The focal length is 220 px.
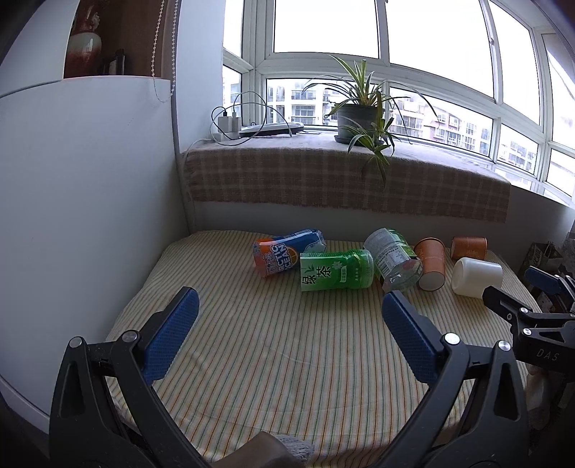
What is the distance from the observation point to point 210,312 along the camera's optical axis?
30.8cm

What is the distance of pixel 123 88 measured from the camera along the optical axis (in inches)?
10.44

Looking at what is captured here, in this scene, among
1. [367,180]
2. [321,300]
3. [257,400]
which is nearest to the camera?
[257,400]

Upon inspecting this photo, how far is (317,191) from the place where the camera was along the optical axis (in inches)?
19.57

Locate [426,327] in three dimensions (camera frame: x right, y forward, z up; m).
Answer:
(0.057, 0.071, -0.040)

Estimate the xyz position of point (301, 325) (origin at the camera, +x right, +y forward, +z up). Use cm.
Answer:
(2.0, 29.4, -13.8)

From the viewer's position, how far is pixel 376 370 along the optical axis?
0.221 m

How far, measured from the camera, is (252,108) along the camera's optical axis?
3.535 ft

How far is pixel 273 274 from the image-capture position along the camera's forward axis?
1.292ft

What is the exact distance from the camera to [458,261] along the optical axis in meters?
0.326

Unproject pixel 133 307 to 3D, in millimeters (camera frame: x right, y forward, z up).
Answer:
(-263, 293, -134)

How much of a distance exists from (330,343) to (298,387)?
7.7cm

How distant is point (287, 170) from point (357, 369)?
409mm

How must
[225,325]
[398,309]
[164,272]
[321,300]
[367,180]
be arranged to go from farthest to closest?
1. [367,180]
2. [164,272]
3. [321,300]
4. [225,325]
5. [398,309]

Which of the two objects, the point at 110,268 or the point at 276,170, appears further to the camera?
the point at 276,170

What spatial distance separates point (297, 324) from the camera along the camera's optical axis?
29.7 centimetres

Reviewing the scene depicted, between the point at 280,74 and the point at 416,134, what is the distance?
34.56 inches

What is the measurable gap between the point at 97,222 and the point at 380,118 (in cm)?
58.9

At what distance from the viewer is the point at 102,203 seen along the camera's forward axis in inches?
11.06

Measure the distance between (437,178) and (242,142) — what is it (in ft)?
1.651

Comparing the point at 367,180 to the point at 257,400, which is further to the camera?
the point at 367,180

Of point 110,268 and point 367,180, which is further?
point 367,180

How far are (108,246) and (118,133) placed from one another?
0.208 meters
